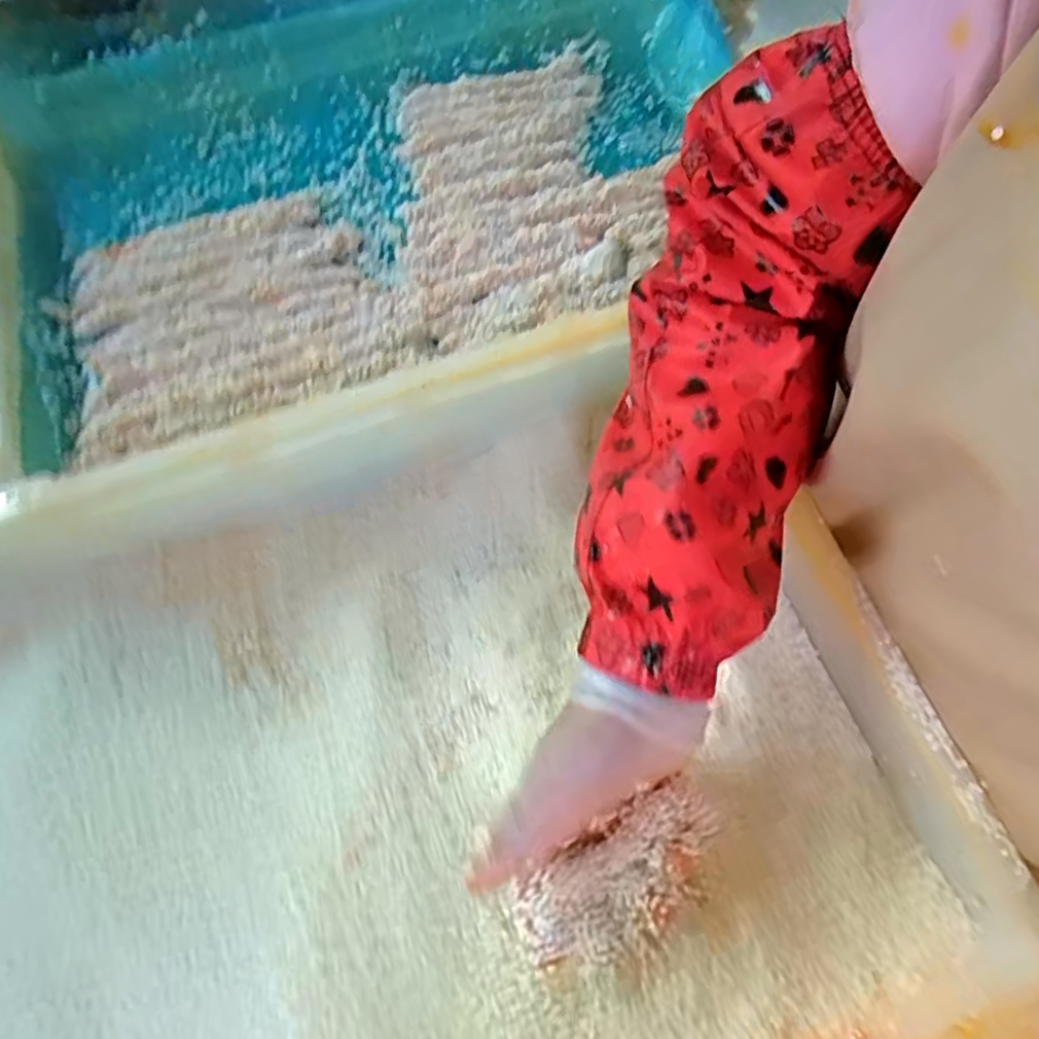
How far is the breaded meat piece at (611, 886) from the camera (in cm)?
32.3
